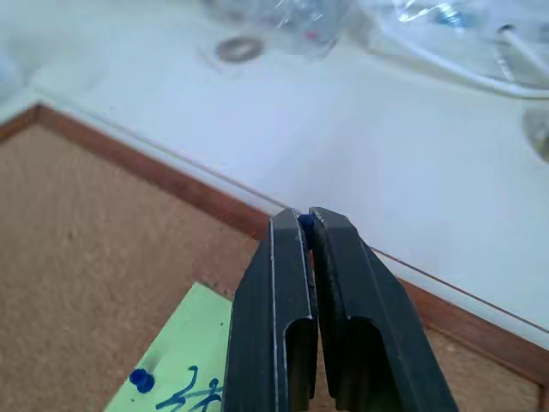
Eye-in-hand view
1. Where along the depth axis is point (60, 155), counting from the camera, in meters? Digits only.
0.238
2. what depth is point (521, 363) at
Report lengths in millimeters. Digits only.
145
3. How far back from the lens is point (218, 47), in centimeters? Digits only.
34.2
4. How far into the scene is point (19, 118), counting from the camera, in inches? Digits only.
10.6
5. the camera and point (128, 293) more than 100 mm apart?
Yep
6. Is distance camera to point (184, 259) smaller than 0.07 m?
Nope
